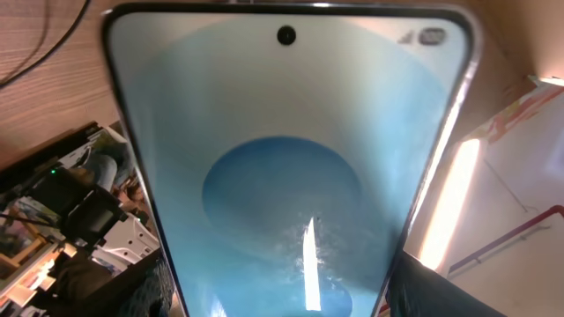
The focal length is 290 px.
[request] I need to line up with the phone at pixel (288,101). How far sideways? (Unit: mm) Answer in a sentence.
[reply] The sideways correction needed to align the end effector with the phone is 2 mm to the right.
[request] To aim straight at the phone, how far up or down in the gripper's frame should the gripper travel? (Unit: mm) Answer in a sentence.
[reply] In the end effector frame, the vertical misalignment between the approach axis and the phone is 56 mm up.
